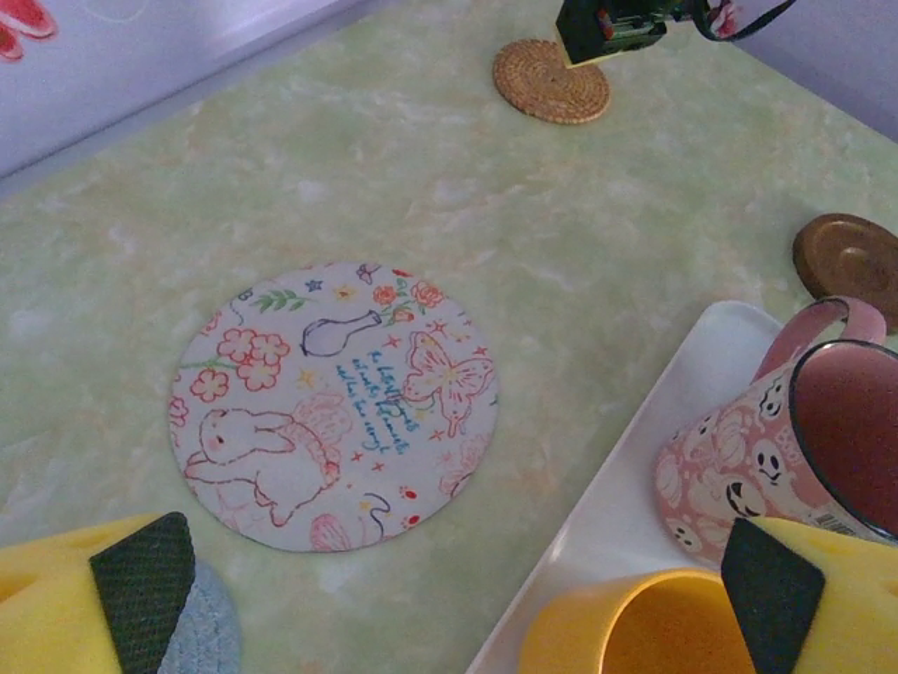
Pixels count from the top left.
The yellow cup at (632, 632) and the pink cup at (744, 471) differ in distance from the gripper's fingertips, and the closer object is the pink cup.
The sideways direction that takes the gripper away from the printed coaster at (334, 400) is right.
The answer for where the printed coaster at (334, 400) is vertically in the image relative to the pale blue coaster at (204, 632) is up.
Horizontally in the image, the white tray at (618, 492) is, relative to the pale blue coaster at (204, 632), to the right.
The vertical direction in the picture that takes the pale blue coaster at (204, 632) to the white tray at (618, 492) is up.
